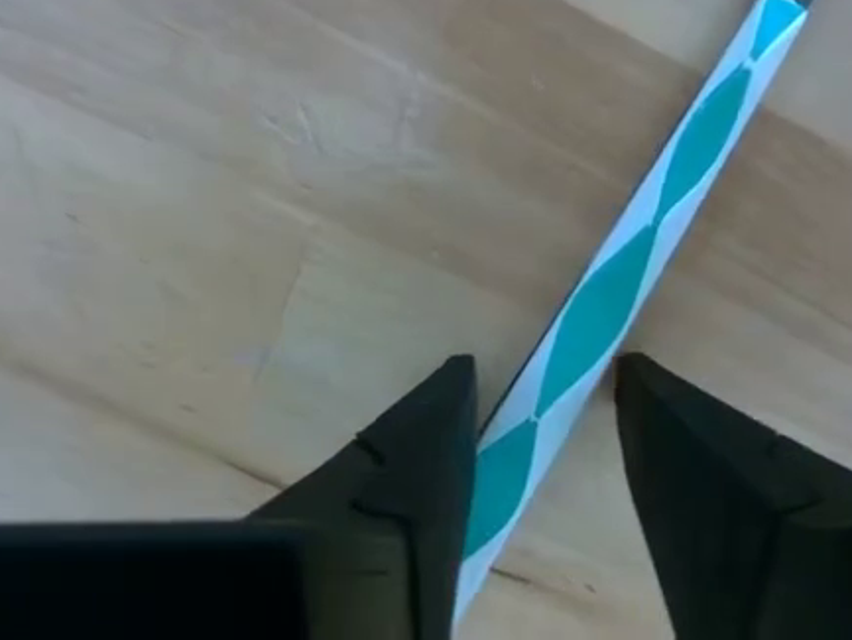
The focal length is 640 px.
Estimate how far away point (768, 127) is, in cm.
9.2
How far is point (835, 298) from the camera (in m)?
0.102
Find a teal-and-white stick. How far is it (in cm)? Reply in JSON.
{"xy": [544, 402], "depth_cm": 10.7}
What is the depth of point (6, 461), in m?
0.111
